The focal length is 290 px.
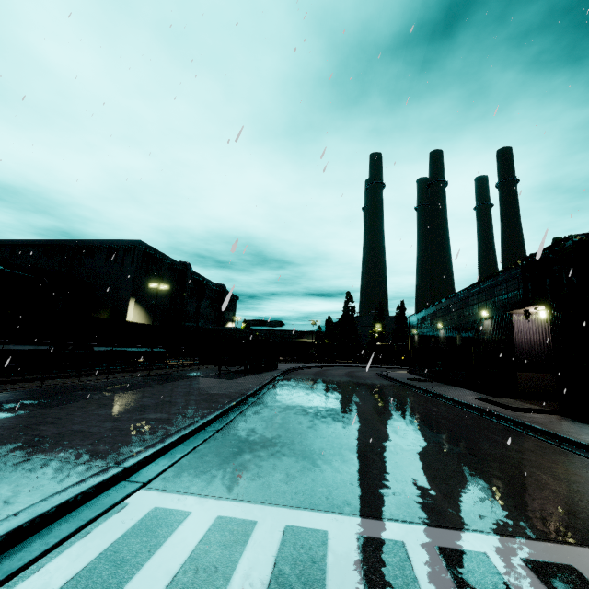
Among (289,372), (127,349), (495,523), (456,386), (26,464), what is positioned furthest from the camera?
(289,372)

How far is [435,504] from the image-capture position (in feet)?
17.0

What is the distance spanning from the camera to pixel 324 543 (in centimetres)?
400

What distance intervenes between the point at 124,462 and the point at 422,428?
9.59 metres

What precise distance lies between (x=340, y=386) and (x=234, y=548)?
1956cm

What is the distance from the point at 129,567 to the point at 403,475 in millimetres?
5288

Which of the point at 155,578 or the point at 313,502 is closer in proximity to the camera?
the point at 155,578

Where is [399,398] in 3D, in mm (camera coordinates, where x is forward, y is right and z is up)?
(18234, 6524, -6411)

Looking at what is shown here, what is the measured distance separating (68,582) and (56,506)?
1258mm

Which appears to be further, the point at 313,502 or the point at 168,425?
the point at 168,425

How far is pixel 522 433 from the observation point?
1071 cm

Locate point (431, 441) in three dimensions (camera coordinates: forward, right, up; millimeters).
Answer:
(9133, 4238, -4552)

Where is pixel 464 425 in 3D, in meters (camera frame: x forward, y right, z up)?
(11.55, 6.66, -5.15)

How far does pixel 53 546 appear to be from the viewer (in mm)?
3590

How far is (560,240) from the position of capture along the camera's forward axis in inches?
535

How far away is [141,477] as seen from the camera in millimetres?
5484

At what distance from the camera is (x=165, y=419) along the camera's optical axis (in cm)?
902

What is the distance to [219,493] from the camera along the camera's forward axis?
5.17 metres

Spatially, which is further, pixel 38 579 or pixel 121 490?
pixel 121 490

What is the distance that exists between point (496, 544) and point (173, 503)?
4.87m

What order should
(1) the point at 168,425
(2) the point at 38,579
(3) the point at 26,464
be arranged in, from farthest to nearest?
(1) the point at 168,425
(3) the point at 26,464
(2) the point at 38,579

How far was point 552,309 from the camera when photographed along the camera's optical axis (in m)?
14.2

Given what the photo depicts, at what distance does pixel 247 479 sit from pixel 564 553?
4.95m
